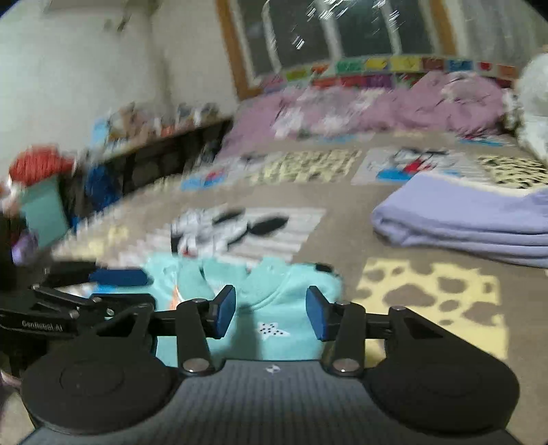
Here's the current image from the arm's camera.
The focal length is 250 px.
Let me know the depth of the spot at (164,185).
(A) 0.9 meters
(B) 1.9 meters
(A) 0.9 meters
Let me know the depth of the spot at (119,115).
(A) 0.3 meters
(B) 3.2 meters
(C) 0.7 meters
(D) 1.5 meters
(D) 1.5 meters
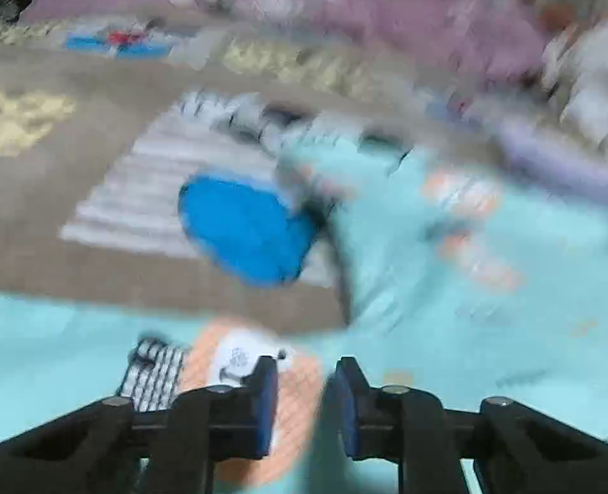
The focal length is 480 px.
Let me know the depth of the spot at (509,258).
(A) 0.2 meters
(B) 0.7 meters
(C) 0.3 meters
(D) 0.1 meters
(C) 0.3 meters
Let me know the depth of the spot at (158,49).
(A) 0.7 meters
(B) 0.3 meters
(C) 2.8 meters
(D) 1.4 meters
(A) 0.7 meters
